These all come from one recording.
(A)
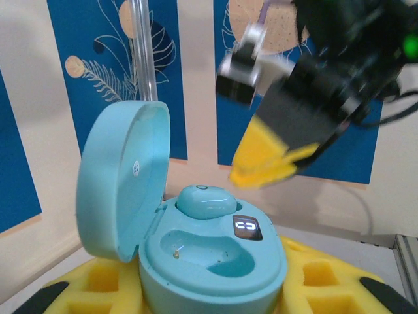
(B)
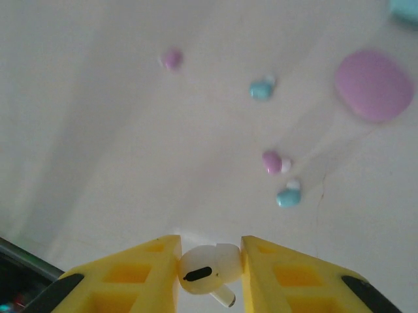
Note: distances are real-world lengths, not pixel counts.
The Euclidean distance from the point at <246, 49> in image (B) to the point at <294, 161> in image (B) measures 12.2 cm.
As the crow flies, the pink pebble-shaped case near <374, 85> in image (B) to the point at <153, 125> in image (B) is 22.0 cm.
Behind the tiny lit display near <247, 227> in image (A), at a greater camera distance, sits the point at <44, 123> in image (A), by 48.2 cm.
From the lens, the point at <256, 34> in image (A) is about 24.1 cm away.
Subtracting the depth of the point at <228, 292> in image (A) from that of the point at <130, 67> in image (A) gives 72.6 cm.
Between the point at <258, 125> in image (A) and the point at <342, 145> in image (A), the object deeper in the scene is the point at <342, 145> in image (A).
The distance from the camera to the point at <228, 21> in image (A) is 67.2 cm.
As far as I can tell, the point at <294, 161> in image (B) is 24.0 cm from the camera.
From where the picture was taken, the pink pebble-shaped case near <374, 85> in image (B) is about 19.5 cm away.
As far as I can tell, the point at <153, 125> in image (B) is 30.2 cm from the camera.
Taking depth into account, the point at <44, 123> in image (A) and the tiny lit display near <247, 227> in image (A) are 61.7 cm apart.
